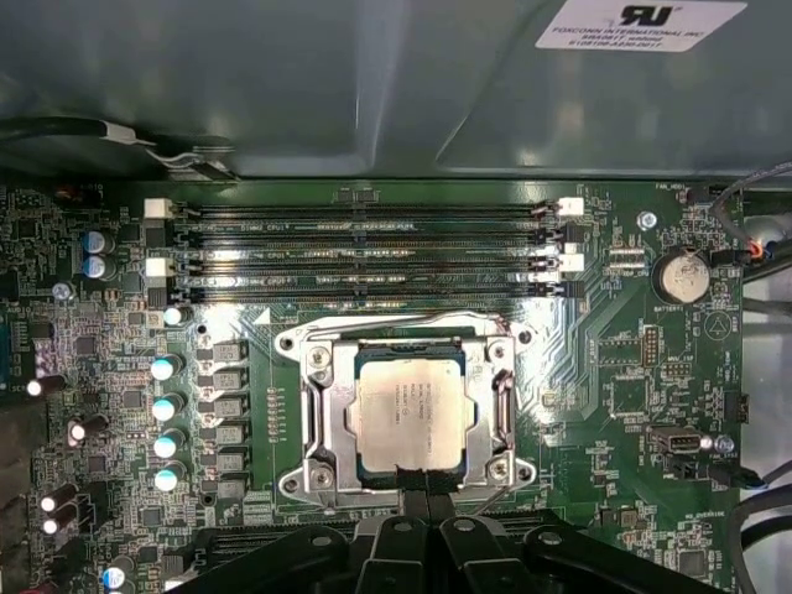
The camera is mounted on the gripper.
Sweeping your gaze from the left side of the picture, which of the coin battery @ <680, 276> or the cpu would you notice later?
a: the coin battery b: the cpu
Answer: a
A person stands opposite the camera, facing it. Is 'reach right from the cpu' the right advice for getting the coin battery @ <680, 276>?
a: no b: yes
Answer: a
